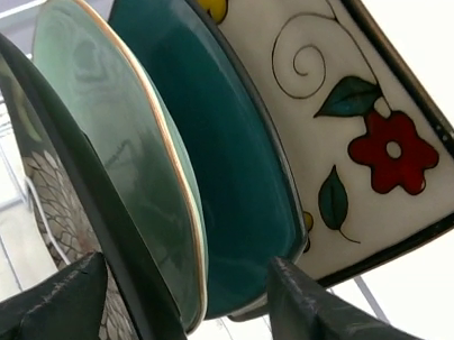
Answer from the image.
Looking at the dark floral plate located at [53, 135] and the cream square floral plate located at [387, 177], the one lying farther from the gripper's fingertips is the cream square floral plate.
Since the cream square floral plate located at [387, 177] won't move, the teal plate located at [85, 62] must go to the right in the image to meet it.
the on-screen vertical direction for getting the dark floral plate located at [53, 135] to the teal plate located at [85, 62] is up
